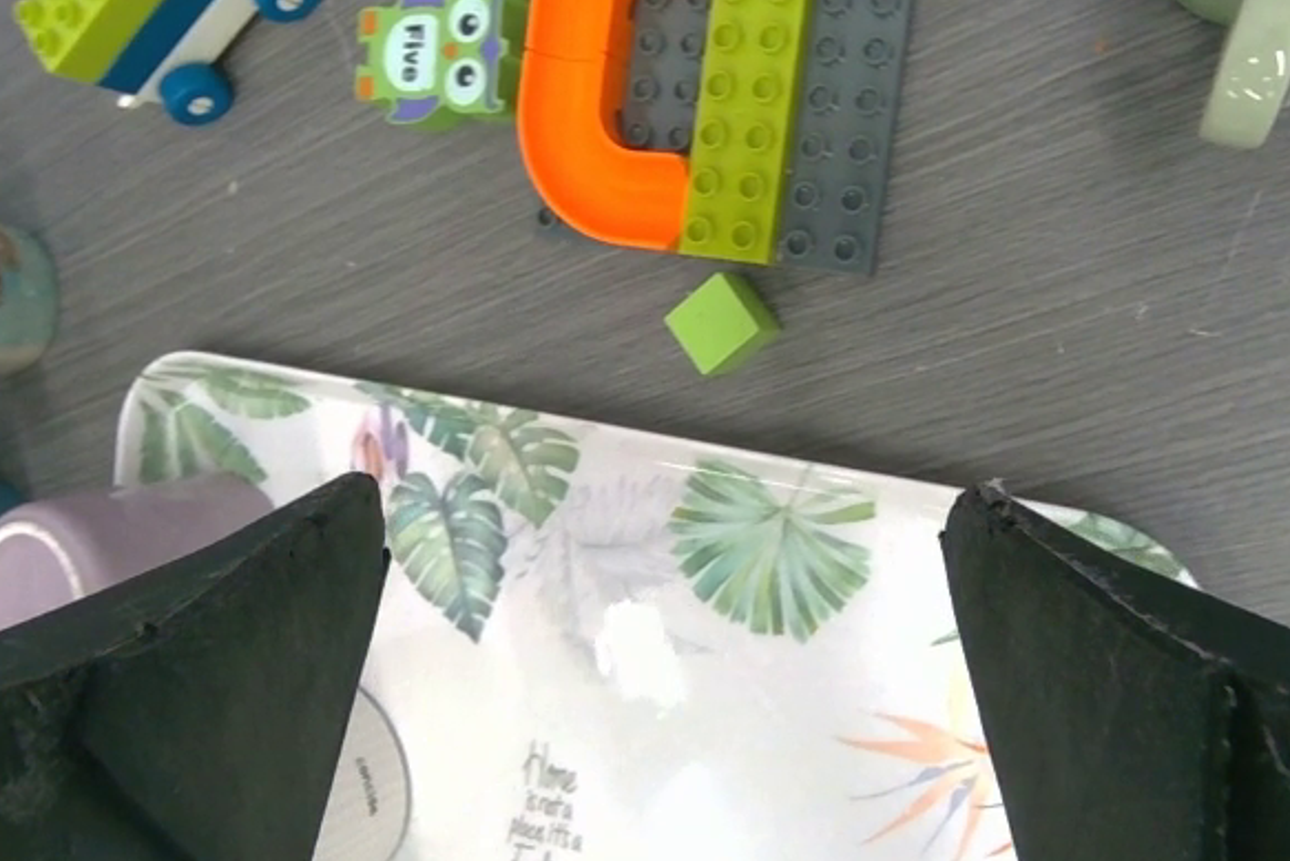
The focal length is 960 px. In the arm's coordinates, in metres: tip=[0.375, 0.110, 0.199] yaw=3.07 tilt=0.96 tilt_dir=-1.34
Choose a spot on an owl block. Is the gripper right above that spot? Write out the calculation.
Owl block: pixel (432, 52)
Where the gripper would land: (891, 455)
Gap right in the picture ~ -0.165 m
Gap up in the picture ~ 0.152 m
Picture right, in the arm's axes = (cos(yaw), sin(yaw)) = (cos(3.07), sin(3.07)) = (-0.997, 0.072)
Picture up, in the arm's axes = (-sin(yaw), cos(yaw)) = (-0.072, -0.997)
Move = gap right * picture right + gap up * picture up = -0.165 * (-0.997, 0.072) + 0.152 * (-0.072, -0.997) = (0.154, -0.163) m
Goal = tip + move = (0.375, 0.110) + (0.154, -0.163) = (0.529, -0.053) m
Length of the move = sqrt(0.154**2 + (-0.163)**2) = 0.224 m
Lined up (within 0.02 m)? 0.224 >= 0.02, so no
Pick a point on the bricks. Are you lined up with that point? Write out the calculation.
Bricks: pixel (753, 91)
Where the gripper would land: (891, 455)
Gap right in the picture ~ -0.038 m
Gap up in the picture ~ 0.119 m
Picture right, in the arm's axes = (cos(yaw), sin(yaw)) = (cos(3.07), sin(3.07)) = (-0.997, 0.072)
Picture up, in the arm's axes = (-sin(yaw), cos(yaw)) = (-0.072, -0.997)
Move = gap right * picture right + gap up * picture up = -0.038 * (-0.997, 0.072) + 0.119 * (-0.072, -0.997) = (0.029, -0.121) m
Goal = tip + move = (0.375, 0.110) + (0.029, -0.121) = (0.404, -0.011) m
Length of the move = sqrt(0.029**2 + (-0.121)**2) = 0.124 m
Lined up (within 0.02 m)? 0.124 >= 0.02, so no
